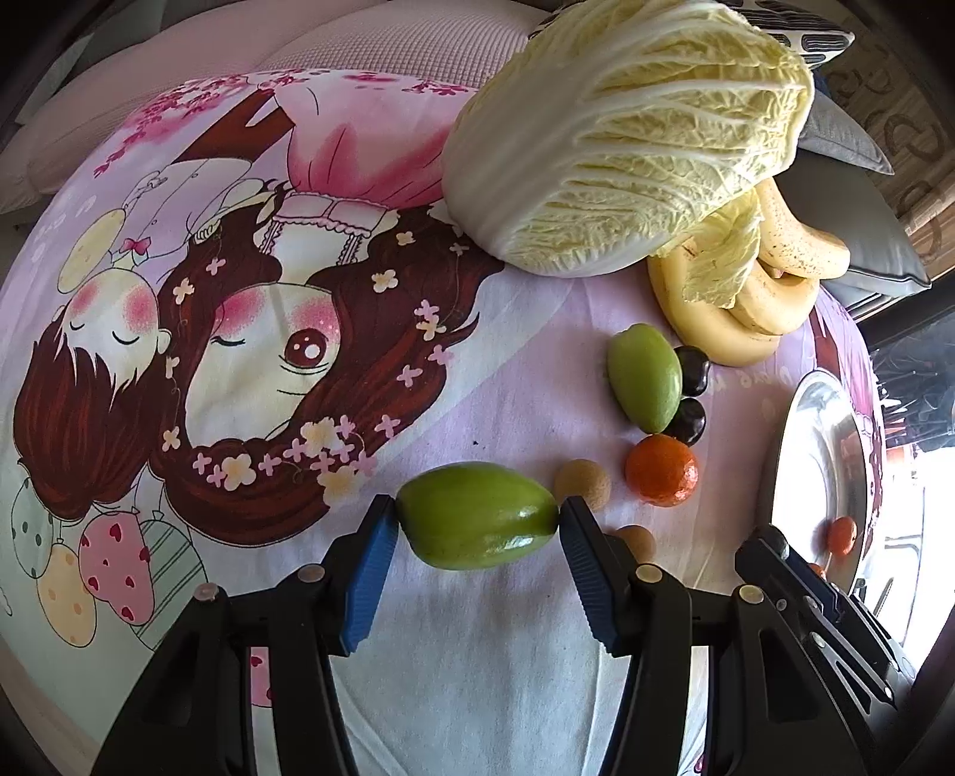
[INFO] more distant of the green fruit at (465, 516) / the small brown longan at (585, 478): small brown longan
